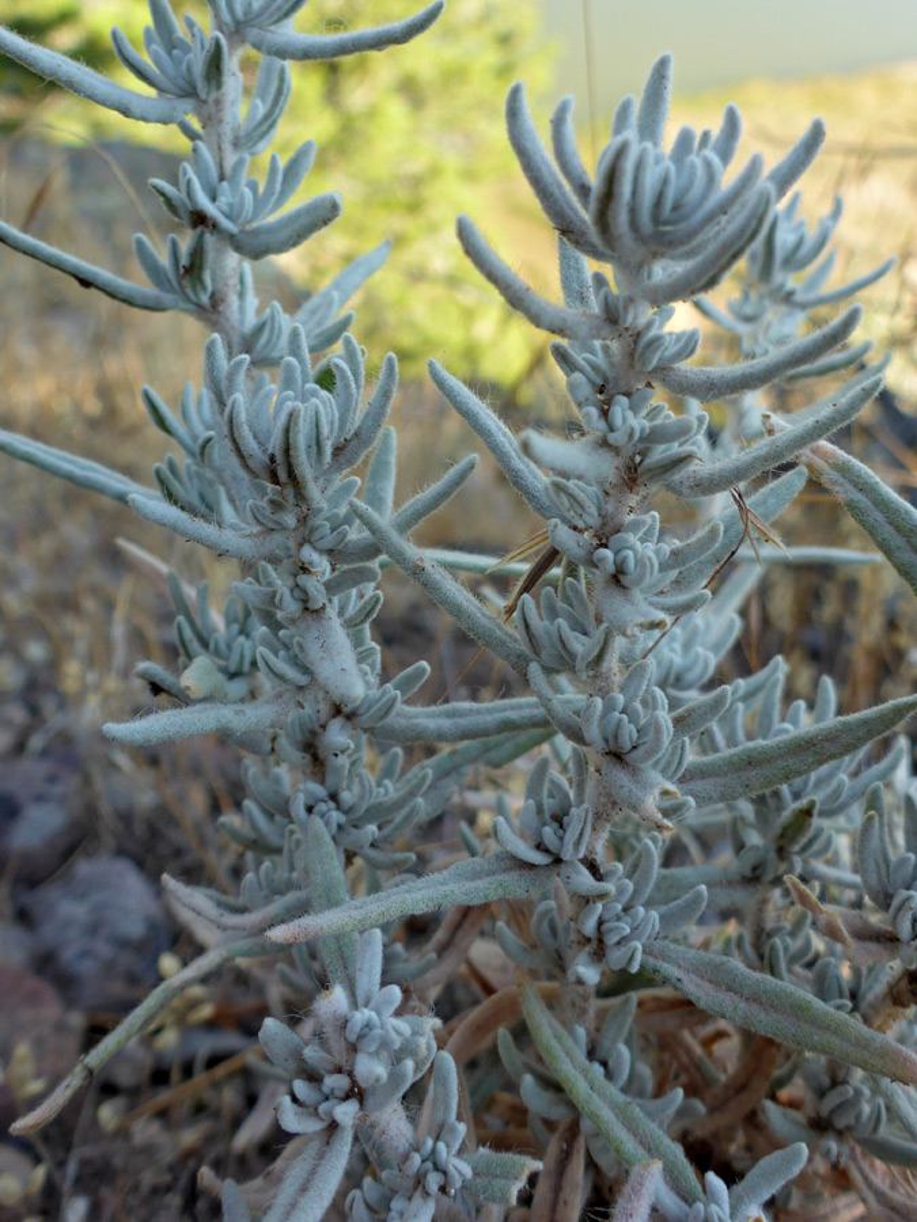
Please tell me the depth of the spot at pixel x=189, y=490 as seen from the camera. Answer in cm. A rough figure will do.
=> 33 cm
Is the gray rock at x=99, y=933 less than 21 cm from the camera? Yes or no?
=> No
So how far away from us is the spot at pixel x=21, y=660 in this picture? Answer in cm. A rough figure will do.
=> 56 cm
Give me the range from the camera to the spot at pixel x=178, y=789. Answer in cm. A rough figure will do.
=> 49 cm
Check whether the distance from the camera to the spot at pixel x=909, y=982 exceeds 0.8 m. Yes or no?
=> No
